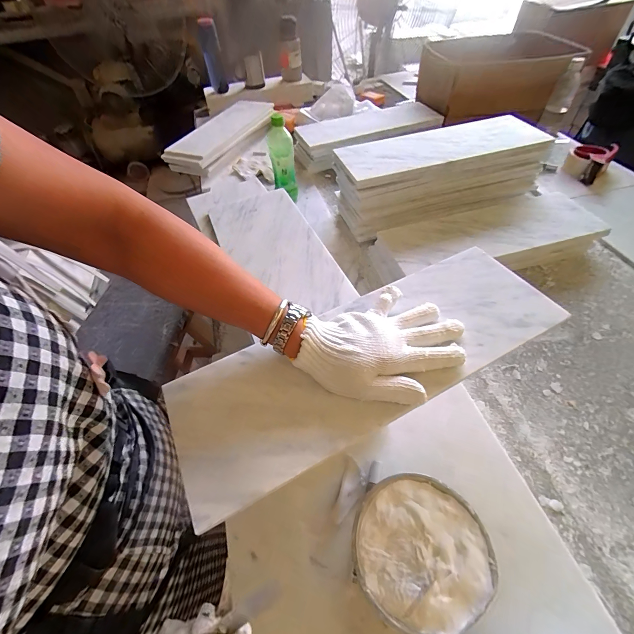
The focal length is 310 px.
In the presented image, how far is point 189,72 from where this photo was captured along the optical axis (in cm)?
211.7

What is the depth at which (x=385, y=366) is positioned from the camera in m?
0.30

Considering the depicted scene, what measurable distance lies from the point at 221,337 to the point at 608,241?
856 millimetres

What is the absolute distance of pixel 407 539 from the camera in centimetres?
35.2

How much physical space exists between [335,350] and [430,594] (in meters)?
0.27

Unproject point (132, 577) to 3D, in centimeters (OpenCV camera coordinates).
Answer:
(-19.6, 27.6, 33.1)

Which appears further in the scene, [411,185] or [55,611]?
[411,185]

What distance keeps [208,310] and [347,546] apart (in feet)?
1.09

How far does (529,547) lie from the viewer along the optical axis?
1.246 feet

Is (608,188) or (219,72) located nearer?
(608,188)

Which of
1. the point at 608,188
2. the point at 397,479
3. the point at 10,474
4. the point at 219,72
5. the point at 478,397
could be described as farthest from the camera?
the point at 219,72

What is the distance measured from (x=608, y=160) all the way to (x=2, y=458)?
1.26 meters

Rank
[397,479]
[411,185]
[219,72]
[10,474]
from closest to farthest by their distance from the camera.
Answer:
1. [10,474]
2. [397,479]
3. [411,185]
4. [219,72]

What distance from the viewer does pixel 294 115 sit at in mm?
1195

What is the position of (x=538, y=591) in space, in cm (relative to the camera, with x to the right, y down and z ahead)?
(25.0, 31.0, 35.1)

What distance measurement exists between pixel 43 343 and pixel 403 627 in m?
0.41

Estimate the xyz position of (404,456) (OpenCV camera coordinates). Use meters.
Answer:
(0.124, 0.198, 0.442)

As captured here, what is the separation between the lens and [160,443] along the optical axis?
0.41 meters

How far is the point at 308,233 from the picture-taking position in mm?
511

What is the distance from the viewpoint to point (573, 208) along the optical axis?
0.69 meters

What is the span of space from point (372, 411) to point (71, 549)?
0.948 ft

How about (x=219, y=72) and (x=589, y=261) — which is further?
(x=219, y=72)

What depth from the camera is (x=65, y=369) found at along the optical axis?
0.740 feet
